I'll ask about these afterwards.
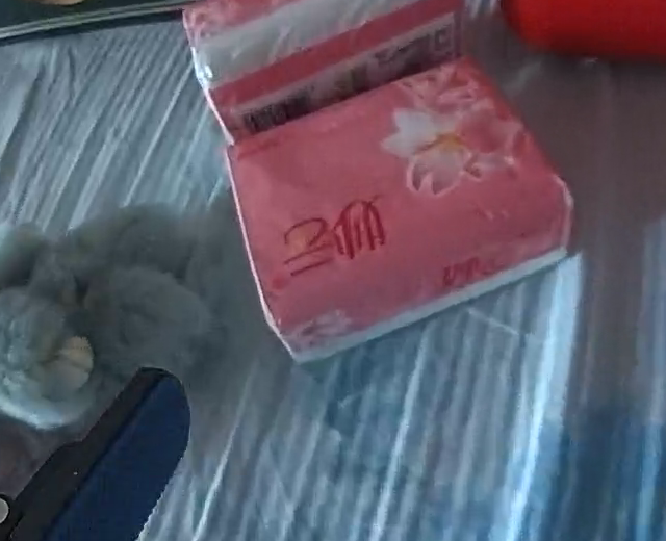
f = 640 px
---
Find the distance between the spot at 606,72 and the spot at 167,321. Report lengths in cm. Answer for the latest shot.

25.2 centimetres

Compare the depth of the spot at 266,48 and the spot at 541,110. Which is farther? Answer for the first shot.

the spot at 541,110

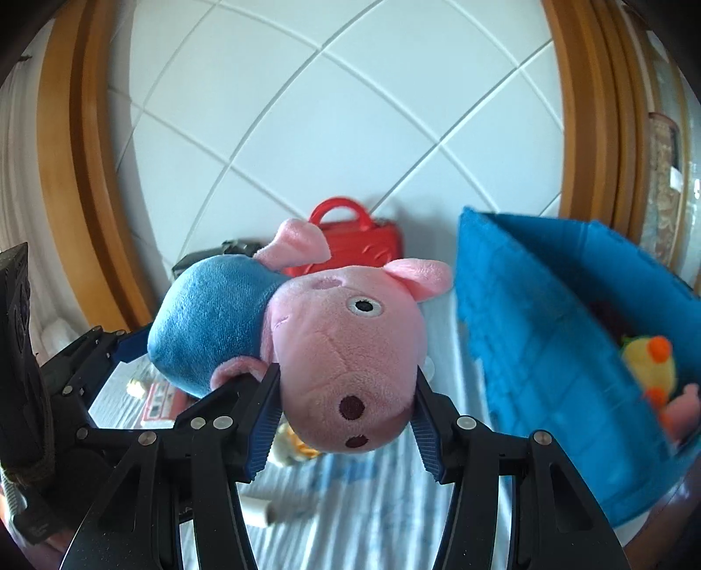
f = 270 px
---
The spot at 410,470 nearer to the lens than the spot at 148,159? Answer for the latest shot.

yep

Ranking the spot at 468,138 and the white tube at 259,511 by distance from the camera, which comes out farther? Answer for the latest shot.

the spot at 468,138

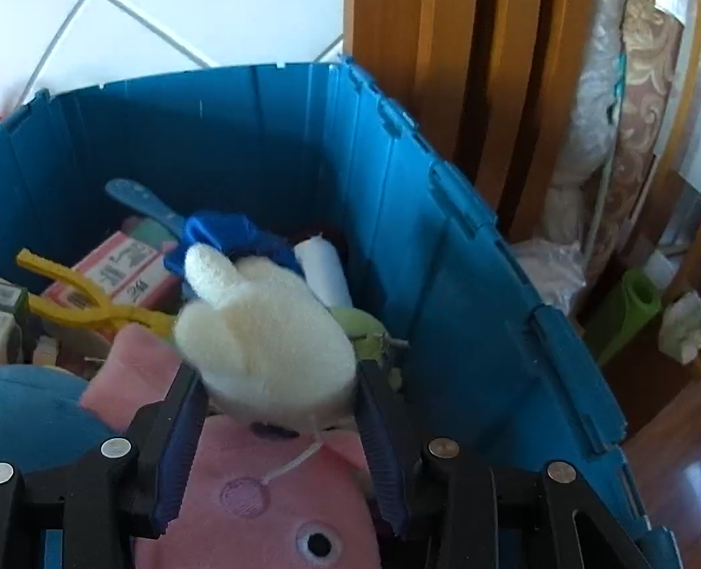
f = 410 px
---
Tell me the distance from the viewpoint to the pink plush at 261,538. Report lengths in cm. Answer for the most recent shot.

10.2 centimetres

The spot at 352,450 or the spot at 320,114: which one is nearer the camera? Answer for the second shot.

the spot at 352,450

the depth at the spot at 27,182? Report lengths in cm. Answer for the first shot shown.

33.6 centimetres

